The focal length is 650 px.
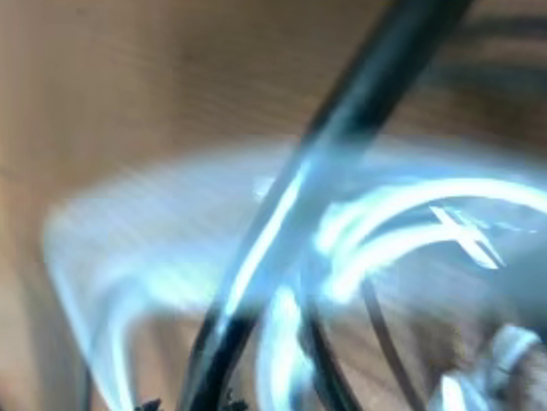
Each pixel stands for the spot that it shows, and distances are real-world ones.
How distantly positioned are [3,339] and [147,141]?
28.4cm

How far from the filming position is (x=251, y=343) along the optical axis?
9.84 inches

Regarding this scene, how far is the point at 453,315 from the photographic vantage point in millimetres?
184

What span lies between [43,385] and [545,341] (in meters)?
0.360

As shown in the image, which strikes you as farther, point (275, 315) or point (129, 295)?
point (129, 295)

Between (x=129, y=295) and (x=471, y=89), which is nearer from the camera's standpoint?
(x=471, y=89)

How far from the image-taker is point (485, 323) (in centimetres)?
17.7

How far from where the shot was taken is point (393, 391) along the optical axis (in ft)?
0.654

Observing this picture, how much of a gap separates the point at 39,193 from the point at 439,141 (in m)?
0.314

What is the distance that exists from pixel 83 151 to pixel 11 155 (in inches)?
5.30

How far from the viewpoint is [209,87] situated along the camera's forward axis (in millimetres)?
268

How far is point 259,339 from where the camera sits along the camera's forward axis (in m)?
0.247

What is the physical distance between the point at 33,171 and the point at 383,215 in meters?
0.308

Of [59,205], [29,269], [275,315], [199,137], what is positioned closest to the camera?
[275,315]

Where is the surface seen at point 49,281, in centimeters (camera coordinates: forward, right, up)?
(41.5, -15.0, -5.1)

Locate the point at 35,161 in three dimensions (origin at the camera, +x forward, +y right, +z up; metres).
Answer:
(0.430, -0.164, 0.031)

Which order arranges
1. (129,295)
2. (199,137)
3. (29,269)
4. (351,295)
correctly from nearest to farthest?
(351,295) → (199,137) → (129,295) → (29,269)

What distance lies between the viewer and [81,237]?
0.372m

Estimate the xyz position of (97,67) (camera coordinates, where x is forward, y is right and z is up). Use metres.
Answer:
(0.350, -0.097, 0.076)

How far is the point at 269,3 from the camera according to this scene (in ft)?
0.783

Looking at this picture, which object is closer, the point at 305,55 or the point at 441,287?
the point at 441,287

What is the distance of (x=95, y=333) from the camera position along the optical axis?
14.18 inches
